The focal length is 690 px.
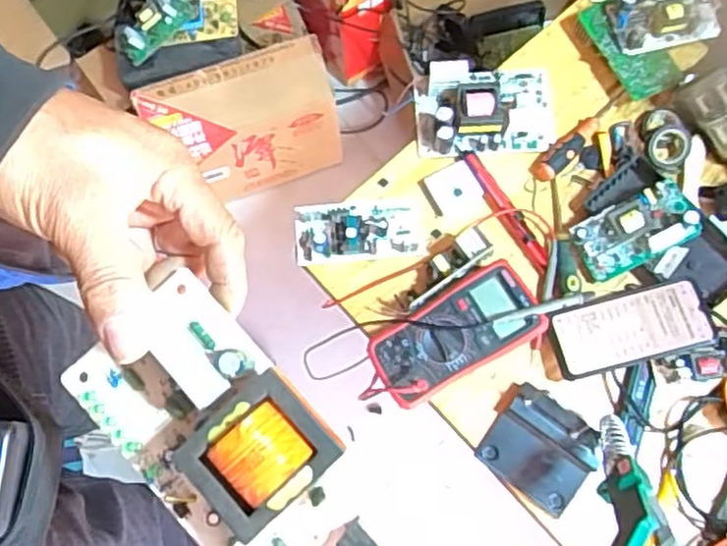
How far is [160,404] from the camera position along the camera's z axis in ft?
1.028

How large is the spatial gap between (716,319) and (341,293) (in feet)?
1.356

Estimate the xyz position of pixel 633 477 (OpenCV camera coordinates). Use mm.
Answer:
(226, 171, 575)

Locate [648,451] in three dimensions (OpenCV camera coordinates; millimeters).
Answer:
(302, 189, 728)

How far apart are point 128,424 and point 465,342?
0.460 meters

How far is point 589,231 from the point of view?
30.06 inches

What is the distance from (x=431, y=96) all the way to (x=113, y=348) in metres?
0.640

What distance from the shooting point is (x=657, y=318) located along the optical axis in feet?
2.386

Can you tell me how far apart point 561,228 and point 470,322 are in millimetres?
166

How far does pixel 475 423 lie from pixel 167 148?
53.3cm

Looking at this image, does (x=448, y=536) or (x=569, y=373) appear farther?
(x=448, y=536)

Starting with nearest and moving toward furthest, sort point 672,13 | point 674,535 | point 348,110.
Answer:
1. point 674,535
2. point 672,13
3. point 348,110

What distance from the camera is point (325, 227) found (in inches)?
31.18

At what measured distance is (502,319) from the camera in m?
0.714

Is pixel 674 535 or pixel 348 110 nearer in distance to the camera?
pixel 674 535

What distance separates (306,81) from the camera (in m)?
1.097

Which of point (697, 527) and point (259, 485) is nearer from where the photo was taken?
point (259, 485)

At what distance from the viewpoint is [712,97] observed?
76.3cm

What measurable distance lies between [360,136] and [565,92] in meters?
0.625

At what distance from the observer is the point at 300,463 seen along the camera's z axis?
27.6 centimetres

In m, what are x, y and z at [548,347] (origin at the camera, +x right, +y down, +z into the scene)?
(0.203, 0.081, 0.755)

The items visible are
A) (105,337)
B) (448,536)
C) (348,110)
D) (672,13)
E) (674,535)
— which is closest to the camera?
(105,337)

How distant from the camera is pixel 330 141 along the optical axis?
1.280 metres
